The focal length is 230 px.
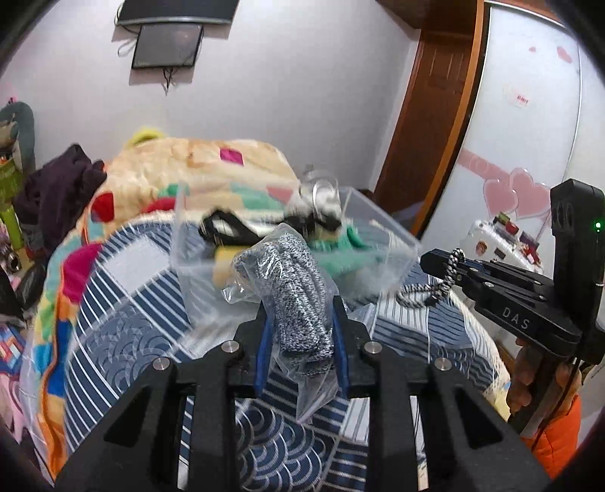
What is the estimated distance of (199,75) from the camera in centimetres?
102.4

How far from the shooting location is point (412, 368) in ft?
0.223

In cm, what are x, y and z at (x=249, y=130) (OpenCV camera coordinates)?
(-37.0, -78.7, 144.0)

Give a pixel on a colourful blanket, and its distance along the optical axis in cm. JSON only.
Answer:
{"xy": [181, 167], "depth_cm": 59.9}

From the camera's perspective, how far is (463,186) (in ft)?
3.432

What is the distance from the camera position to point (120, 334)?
141mm

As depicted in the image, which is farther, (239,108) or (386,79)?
(386,79)

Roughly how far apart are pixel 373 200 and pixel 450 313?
2.250 meters

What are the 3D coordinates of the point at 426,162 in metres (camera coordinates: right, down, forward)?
(1.102, -0.739, 1.775)

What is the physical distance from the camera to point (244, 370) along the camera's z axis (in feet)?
0.226

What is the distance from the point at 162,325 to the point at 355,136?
2135mm

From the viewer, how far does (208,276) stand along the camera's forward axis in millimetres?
150

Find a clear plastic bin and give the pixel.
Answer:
(378, 223)

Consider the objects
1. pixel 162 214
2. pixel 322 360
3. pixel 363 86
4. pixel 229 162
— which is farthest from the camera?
pixel 363 86

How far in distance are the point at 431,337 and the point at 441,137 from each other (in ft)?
6.538

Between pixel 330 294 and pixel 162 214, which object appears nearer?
pixel 330 294

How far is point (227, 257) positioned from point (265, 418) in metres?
0.132

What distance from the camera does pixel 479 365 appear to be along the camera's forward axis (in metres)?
0.191

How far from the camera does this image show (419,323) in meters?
0.244

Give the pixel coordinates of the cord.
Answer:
[450,276]

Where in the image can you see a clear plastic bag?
(294,288)
